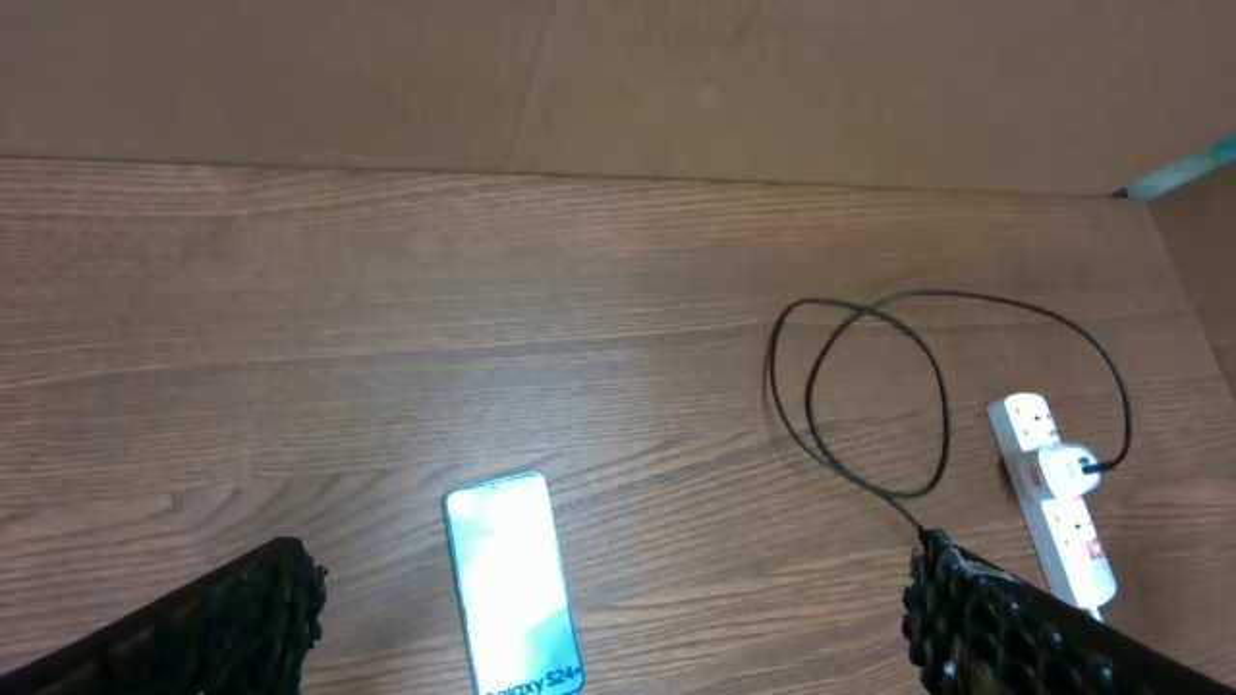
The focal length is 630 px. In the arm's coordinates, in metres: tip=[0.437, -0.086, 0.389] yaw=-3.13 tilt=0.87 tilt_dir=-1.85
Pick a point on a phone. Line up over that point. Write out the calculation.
Phone: pixel (526, 657)
Going straight down, the gripper lands at: (434, 579)
Offset right in the image ≈ 0.068 m
Offset up in the image ≈ -0.050 m
Image right, in the arm's axes = (cos(yaw), sin(yaw)) = (cos(-3.13), sin(-3.13)) = (-1.000, -0.012)
Image up, in the arm's axes = (-sin(yaw), cos(yaw)) = (0.012, -1.000)
Move = offset right * image right + offset up * image up = 0.068 * (-1.000, -0.012) + (-0.050) * (0.012, -1.000) = (-0.069, 0.049) m
New position = tip + move = (0.437, -0.086) + (-0.069, 0.049) = (0.368, -0.037) m
Distance to move = sqrt((-0.069)^2 + 0.049^2) = 0.085 m
Lined up already (within 0.02 m)? 0.085 >= 0.02, so no
